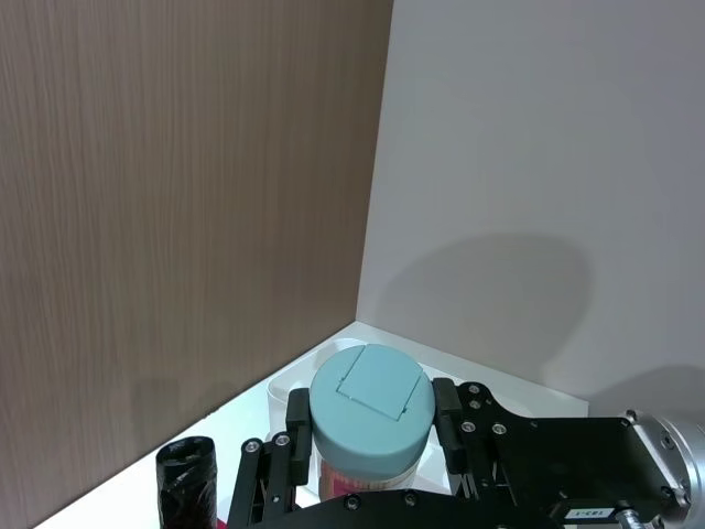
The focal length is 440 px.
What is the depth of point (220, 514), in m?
0.481
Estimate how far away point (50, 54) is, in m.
0.354
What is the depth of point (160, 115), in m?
0.451
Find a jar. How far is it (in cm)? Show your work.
Location: (372, 405)
Edge pixels: (313, 425), (433, 412)
Span in pixels = √((433 − 313)² + (425 − 412)²) = 121 px
True span ≈ 4.6 cm
Depth = focal length × true span ÷ span in pixels = 440 × 4.6 ÷ 121 = 16.7 cm
